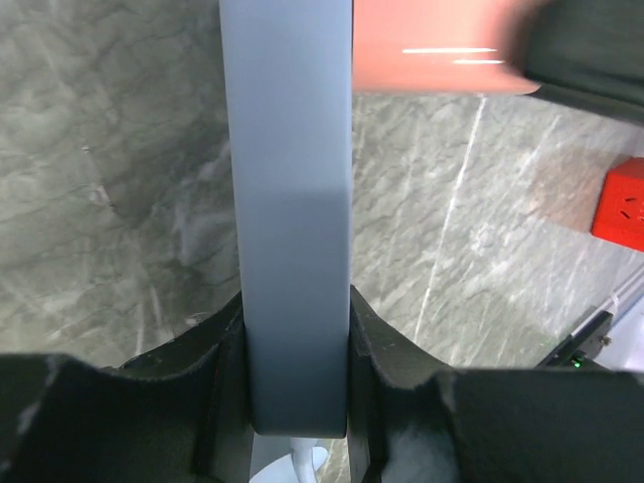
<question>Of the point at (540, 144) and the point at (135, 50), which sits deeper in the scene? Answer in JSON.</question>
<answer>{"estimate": "point at (540, 144)"}</answer>
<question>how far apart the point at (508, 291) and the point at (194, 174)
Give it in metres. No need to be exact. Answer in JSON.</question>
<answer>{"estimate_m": 0.26}</answer>
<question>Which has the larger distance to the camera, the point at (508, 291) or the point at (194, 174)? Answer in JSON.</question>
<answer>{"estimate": "point at (508, 291)"}</answer>
